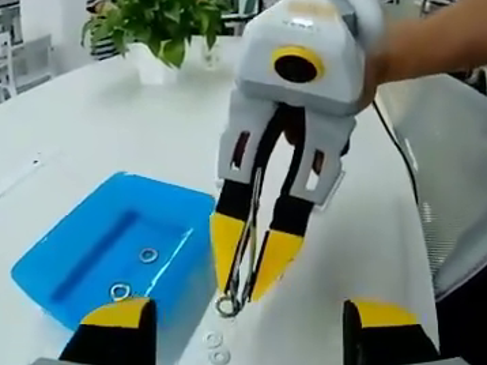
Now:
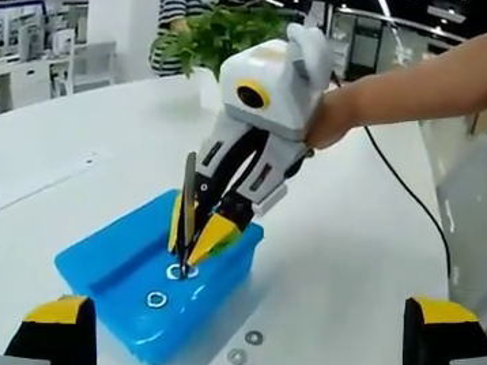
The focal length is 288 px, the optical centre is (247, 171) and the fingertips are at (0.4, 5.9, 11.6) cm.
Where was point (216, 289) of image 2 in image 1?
[178, 270]
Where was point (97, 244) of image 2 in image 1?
[51, 245]
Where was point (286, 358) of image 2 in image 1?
[264, 337]
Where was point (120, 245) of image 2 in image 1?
[75, 242]
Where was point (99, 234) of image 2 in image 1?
[52, 234]
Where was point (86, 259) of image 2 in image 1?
[42, 263]
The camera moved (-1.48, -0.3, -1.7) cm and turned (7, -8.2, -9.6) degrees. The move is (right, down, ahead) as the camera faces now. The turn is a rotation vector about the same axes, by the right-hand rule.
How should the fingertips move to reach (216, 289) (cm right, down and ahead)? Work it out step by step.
In image 1: (178, 270)
Lens distortion: too large to triangulate
Estimated depth: about 23.3 cm
Right of the camera: about -2.7 cm
Down from the camera: about 10.2 cm
From the fingertips = (right, down, depth) - fingertips = (-2.7, 10.2, 23.3) - (0.4, 5.9, 11.6) = (-3.1, 4.3, 11.7) cm
Would closing now pinch that exact spot? no
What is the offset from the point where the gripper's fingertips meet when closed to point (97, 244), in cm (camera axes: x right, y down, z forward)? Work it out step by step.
In image 1: (51, 245)
Lens distortion: too large to triangulate
Estimated depth: about 23.8 cm
Right of the camera: about -14.2 cm
Down from the camera: about 6.8 cm
From the fingertips = (right, down, depth) - fingertips = (-14.2, 6.8, 23.8) - (0.4, 5.9, 11.6) = (-14.6, 0.9, 12.2) cm
Would closing now pinch that exact spot? no
